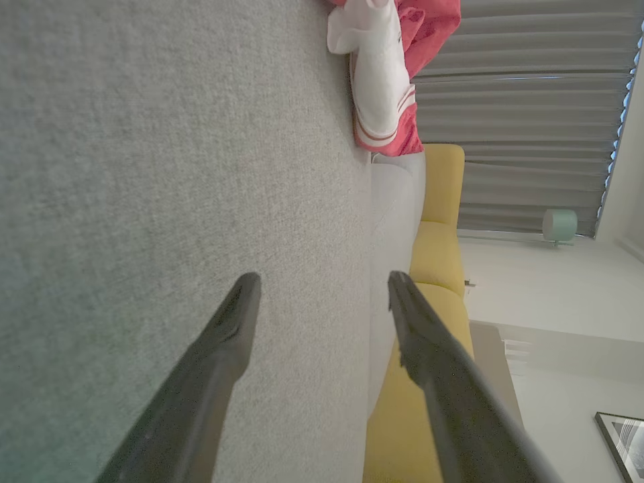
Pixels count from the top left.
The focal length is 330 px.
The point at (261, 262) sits 149 mm from the camera.
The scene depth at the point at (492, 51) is 3103 mm.
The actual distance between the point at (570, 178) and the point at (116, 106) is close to 4067 mm.
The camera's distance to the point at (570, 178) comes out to 3217 mm.
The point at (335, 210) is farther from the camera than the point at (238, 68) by 109 mm.
